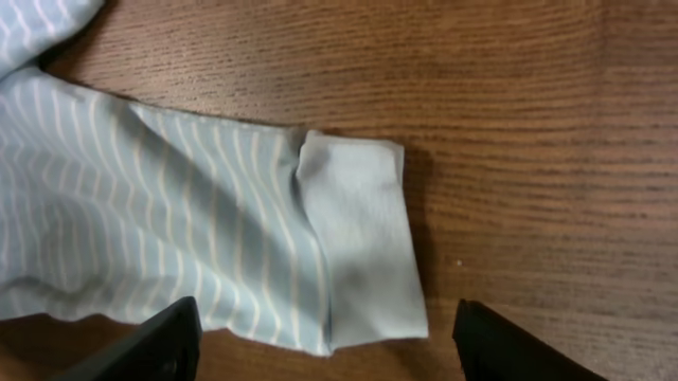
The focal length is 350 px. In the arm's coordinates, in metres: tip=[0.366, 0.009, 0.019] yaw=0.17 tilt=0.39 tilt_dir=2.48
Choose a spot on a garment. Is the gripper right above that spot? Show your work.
Garment: at (171, 204)
Going straight down, the gripper lands at: (358, 274)
Gap right in the picture ≈ -0.082 m
Gap up in the picture ≈ 0.020 m
Picture right, in the arm's axes = (cos(yaw), sin(yaw)) = (cos(0.17), sin(0.17)) = (0.986, 0.169)
Picture up, in the arm's axes = (-sin(yaw), cos(yaw)) = (-0.169, 0.986)
Move = gap right × picture right + gap up × picture up = -0.082 × (0.986, 0.169) + 0.020 × (-0.169, 0.986) = (-0.084, 0.006) m
Target = tip + move = (0.366, 0.009) + (-0.084, 0.006) = (0.282, 0.015) m
Distance to move = √((-0.084)² + 0.006²) = 0.084 m
Lined up (within 0.02 m)? 0.084 ≥ 0.02, so no
